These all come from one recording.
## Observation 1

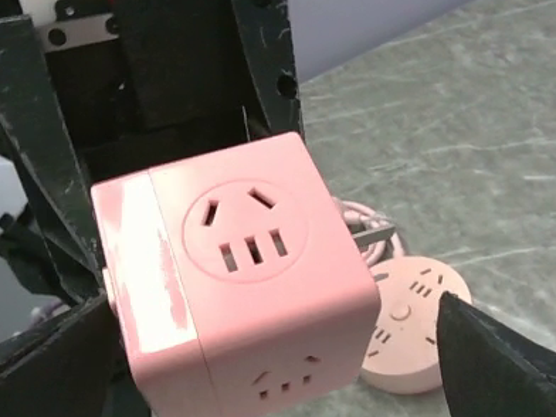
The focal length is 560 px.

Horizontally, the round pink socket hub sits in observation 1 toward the right.
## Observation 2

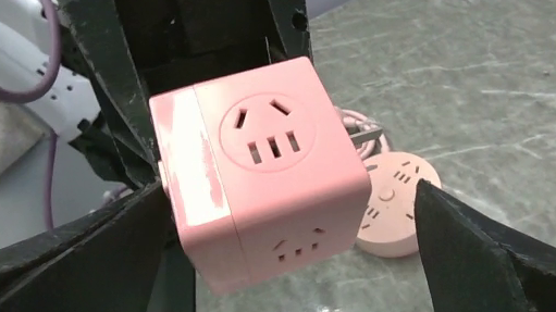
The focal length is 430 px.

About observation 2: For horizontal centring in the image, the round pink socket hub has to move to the left.
